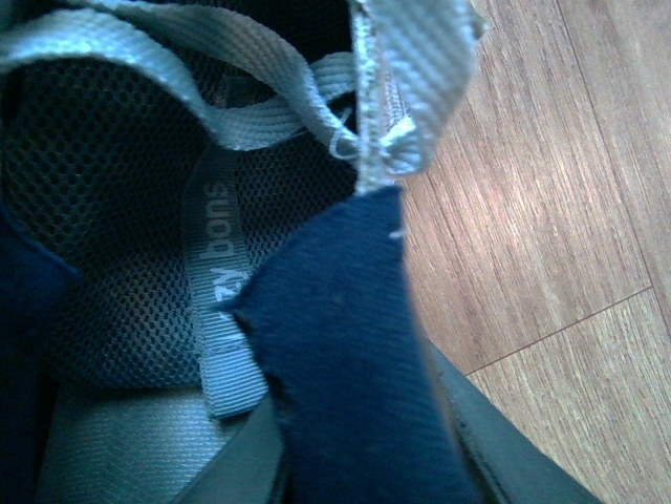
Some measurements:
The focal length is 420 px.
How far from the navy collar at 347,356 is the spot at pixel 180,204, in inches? Around 3.3 in.
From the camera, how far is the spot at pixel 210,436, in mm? Looks like 111 mm.
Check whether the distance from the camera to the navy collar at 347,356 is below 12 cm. yes
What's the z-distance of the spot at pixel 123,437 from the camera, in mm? Roughly 114 mm.
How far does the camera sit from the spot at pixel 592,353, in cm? About 15.6 cm from the camera.
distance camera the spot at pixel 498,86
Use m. 0.140 m from the camera.
